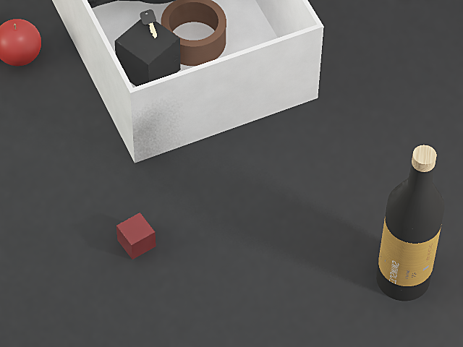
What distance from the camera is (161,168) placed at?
255.8 centimetres

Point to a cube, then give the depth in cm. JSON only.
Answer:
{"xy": [136, 236], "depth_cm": 244.2}

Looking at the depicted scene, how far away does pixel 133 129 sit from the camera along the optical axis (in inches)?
98.23

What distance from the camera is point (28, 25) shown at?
2631mm

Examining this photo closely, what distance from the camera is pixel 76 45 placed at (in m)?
2.677

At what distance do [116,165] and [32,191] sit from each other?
13.0cm

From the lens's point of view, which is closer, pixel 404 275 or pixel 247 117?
pixel 404 275

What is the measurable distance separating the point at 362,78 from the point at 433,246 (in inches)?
16.05

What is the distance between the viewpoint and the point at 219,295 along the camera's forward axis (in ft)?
7.987

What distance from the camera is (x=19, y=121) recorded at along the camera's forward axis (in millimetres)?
2604

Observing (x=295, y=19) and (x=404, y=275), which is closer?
(x=404, y=275)

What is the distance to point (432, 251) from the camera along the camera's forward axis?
2347mm

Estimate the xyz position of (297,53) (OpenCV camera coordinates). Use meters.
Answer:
(0.096, -0.174, 2.521)

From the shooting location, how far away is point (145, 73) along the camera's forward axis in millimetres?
2591

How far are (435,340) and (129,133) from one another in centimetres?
53.3

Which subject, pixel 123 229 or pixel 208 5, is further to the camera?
pixel 208 5

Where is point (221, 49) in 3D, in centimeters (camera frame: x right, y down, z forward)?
(-1.5, -19.1, 267.0)

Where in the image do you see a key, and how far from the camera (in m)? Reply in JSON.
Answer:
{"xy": [149, 20], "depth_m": 2.599}

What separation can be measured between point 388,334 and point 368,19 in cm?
56.5
